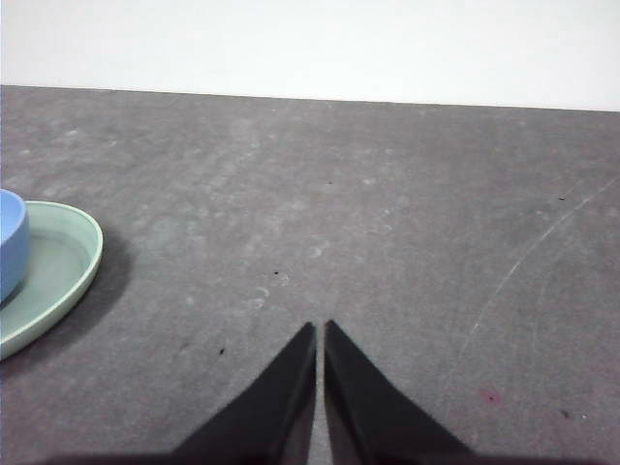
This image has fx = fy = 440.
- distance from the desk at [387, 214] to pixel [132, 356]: 0.242 m
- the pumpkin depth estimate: not found
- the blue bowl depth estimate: 0.269 m
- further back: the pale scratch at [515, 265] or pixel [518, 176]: pixel [518, 176]
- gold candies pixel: no gold candies in this image
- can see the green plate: 1
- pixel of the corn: no corn in view
